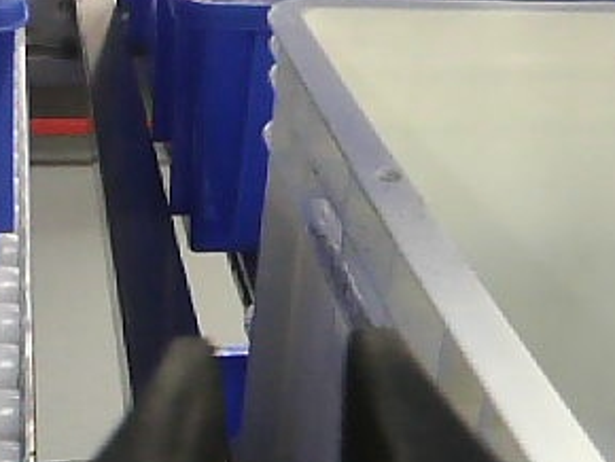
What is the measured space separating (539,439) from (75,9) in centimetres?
86.2

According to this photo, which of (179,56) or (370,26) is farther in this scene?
(179,56)

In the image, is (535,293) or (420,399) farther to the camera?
(535,293)

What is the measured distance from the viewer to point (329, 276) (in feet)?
1.132

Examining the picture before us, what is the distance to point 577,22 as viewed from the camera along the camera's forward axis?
43.9 cm

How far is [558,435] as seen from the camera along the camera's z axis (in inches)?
8.31

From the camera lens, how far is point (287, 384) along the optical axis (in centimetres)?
41.5

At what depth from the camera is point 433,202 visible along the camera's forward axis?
0.465 metres

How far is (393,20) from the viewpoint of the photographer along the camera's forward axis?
42.1 cm

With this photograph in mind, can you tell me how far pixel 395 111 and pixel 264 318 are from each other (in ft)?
0.339

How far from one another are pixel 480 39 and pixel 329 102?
118 mm

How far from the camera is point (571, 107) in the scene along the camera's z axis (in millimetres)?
457

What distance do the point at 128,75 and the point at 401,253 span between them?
64.8 cm

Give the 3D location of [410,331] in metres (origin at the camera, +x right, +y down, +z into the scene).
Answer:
(0.026, 0.025, 0.270)

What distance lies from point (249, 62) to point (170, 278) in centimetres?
13.4

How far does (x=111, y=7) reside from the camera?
0.984 m

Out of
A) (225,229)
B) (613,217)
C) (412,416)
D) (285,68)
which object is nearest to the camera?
(412,416)

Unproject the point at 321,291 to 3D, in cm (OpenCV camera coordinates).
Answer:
(0.5, 2.0, 36.0)

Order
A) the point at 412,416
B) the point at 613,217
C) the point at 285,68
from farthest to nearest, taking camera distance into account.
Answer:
the point at 613,217 → the point at 285,68 → the point at 412,416

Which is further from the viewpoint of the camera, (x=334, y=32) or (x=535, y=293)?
(x=535, y=293)

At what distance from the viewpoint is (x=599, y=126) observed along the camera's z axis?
0.465m

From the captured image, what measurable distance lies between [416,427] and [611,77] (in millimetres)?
387

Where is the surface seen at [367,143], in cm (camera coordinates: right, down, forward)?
(1.8, -2.7, 31.8)
